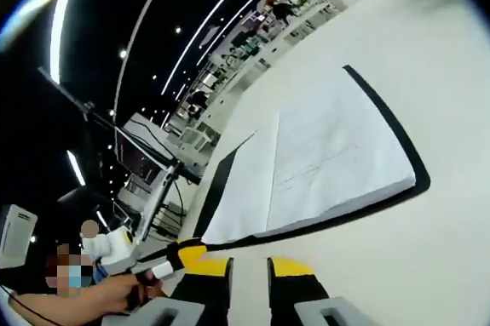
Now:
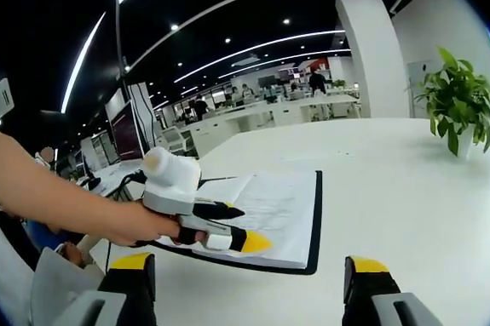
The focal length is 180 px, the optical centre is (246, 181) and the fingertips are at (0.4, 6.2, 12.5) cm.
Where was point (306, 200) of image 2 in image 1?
[354, 96]
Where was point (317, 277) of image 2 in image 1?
[438, 185]
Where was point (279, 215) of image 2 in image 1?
[337, 132]
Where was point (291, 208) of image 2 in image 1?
[343, 113]
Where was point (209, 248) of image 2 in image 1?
[274, 225]
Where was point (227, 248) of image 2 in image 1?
[296, 213]
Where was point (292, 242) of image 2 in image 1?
[380, 152]
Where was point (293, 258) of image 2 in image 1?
[393, 179]
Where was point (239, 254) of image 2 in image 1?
[315, 212]
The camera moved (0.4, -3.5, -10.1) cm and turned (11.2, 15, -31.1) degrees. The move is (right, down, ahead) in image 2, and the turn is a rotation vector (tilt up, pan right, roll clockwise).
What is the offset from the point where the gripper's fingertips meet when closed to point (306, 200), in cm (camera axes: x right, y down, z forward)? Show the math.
Same point in image 1: (354, 96)
Lens distortion: too large to triangulate
Depth by eye ~ 35.9 cm
Right of the camera ~ 12.4 cm
Down from the camera ~ 4.0 cm
From the fingertips = (right, down, depth) - fingertips = (12.4, 4.0, 35.9) - (0.4, 6.2, 12.5) = (12.0, -2.2, 23.4) cm
Is that point where the fingertips would close? no
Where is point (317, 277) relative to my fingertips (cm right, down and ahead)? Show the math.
Same point in image 1: (438, 185)
Lens distortion: too large to triangulate
Depth by eye ~ 21.1 cm
Right of the camera ~ 9.8 cm
Down from the camera ~ 13.4 cm
From the fingertips = (right, down, depth) - fingertips = (9.8, 13.4, 21.1) - (0.4, 6.2, 12.5) = (9.4, 7.2, 8.6) cm
Is that point where the fingertips would close? no
